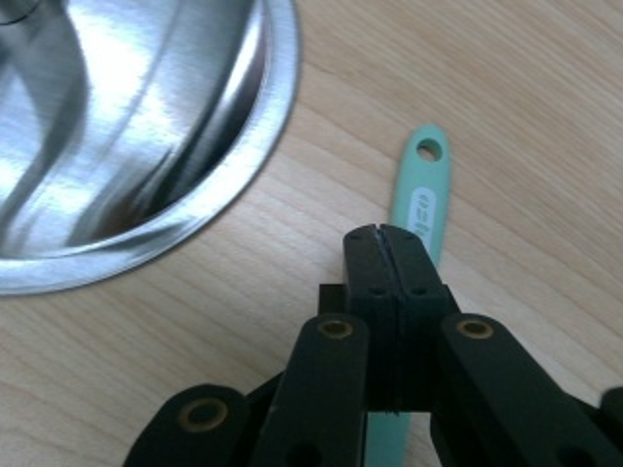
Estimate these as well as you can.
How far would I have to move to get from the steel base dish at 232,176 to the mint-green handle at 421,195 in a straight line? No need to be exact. Roughly 5 cm.
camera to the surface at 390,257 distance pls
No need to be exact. Roughly 9 cm.
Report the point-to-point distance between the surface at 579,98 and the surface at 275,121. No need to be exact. Roughly 10 cm.
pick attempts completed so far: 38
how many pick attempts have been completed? 38 pick attempts
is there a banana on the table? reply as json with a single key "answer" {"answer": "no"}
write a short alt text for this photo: a black robot gripper hovers over a wooden surface with a shiny metal dish and a mint-green handled item.
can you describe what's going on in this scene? a black gripper is pointing down at a light wood-grain surface, covering part of a mint-green item with a hole at its end. off to the upper left there's a round, shiny metal object that's partly out of frame.
